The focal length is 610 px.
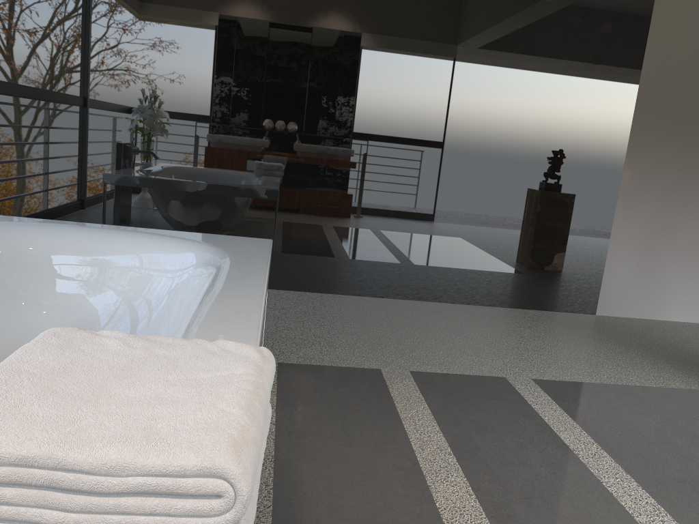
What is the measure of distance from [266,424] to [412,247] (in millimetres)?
2994

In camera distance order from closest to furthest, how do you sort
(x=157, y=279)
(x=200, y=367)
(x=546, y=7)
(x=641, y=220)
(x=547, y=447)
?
1. (x=200, y=367)
2. (x=547, y=447)
3. (x=157, y=279)
4. (x=546, y=7)
5. (x=641, y=220)

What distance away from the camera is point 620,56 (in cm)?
362

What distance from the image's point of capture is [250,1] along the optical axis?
11.0 feet

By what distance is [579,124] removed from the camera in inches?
145

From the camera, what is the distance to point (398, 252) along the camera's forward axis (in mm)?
3713

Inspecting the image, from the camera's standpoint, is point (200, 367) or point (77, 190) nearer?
point (200, 367)

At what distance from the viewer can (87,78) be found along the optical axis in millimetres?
3340

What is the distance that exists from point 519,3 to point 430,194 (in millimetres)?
1210

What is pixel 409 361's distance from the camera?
2.67m

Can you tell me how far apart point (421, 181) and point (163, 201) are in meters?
1.52

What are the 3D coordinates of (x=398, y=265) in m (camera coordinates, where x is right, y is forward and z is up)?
(0.30, 3.73, -0.06)

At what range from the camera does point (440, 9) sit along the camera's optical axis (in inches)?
136

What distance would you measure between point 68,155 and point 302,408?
222 cm

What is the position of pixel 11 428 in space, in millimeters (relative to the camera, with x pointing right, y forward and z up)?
(-301, 539, -154)

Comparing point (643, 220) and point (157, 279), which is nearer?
point (157, 279)

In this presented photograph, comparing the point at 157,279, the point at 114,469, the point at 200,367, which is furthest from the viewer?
the point at 157,279

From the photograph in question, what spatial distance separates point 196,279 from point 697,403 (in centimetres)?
212

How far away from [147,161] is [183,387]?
120 inches

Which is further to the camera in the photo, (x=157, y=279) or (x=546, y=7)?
(x=546, y=7)

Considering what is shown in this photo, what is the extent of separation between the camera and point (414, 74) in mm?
3518

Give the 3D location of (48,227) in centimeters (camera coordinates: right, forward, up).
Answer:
(-110, 221, 10)

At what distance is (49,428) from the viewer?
55 cm
